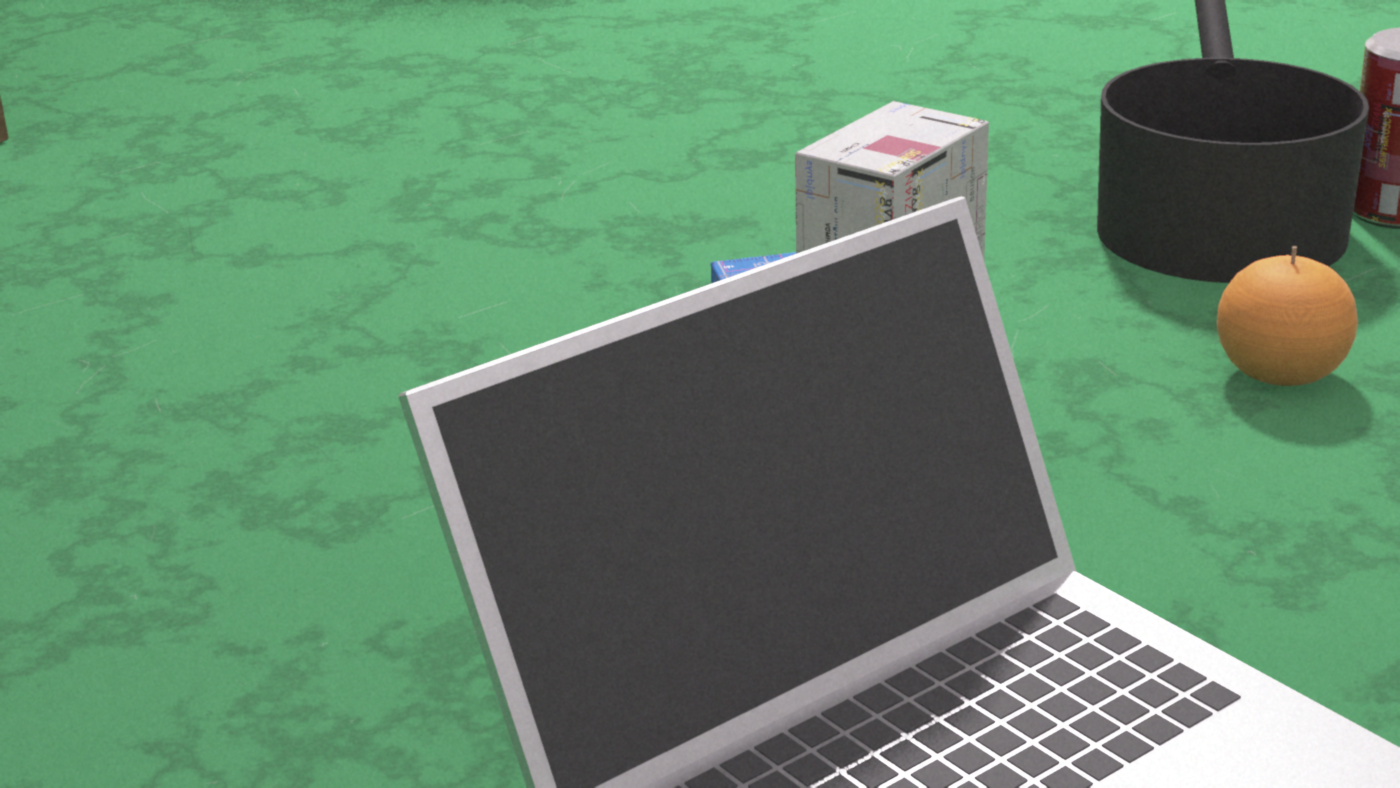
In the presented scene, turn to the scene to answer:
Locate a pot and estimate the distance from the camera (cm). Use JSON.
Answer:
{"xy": [1227, 185], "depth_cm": 131.7}

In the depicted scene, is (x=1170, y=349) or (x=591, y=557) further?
(x=1170, y=349)

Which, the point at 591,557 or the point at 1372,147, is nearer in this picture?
the point at 591,557

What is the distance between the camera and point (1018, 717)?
921 millimetres

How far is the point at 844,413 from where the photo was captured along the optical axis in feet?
3.15

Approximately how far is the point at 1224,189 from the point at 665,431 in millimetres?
555

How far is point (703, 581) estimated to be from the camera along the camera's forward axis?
911 millimetres

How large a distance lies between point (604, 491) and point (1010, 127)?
815mm

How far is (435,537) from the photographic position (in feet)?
3.60

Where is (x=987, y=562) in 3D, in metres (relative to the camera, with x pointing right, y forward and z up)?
(0.136, 0.998, -0.080)

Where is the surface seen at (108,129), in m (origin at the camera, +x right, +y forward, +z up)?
(-0.469, 1.673, 0.210)

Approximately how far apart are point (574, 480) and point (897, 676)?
0.18m

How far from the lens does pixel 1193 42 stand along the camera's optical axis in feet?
5.85

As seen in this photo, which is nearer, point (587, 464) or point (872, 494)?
point (587, 464)

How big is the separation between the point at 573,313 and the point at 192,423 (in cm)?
25.3

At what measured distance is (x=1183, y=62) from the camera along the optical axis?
4.754 feet

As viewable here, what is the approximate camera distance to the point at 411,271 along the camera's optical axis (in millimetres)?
1405

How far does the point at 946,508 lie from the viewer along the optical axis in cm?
98.7
